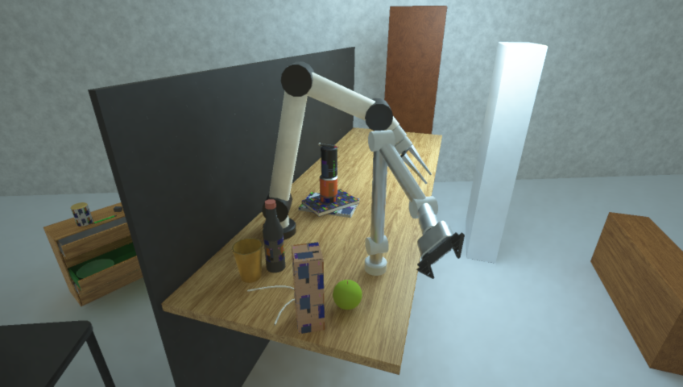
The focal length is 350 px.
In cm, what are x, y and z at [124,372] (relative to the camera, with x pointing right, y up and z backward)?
(-96.3, -79.1, -154.5)

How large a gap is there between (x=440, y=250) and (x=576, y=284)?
1897 millimetres

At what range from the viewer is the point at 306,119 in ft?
5.82

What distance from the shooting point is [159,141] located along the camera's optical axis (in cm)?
88.0

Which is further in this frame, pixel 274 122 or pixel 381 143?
pixel 274 122

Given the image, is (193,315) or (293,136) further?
(293,136)

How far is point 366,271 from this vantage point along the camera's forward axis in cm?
107.2

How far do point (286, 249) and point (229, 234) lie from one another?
22.1 cm

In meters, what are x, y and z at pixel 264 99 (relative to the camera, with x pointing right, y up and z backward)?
(-0.298, 0.363, -1.349)

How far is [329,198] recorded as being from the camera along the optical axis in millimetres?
1424

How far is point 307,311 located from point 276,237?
0.878 feet

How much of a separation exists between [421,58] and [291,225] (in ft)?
5.34

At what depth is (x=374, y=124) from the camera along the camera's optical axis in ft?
3.71

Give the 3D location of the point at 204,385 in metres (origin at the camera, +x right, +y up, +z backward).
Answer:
(-0.479, -0.673, -1.221)

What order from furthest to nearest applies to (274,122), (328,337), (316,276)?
(274,122) > (328,337) > (316,276)

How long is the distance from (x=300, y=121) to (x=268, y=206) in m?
0.29

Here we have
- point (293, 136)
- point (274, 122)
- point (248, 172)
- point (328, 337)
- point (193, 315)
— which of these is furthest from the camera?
point (274, 122)

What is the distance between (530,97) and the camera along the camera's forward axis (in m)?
1.83

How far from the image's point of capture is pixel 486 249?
2.26 m

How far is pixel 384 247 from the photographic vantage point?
103.4cm

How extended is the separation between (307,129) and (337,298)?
109.0 centimetres

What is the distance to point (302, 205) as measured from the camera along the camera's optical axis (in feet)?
4.76

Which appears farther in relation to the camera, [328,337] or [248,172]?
[248,172]
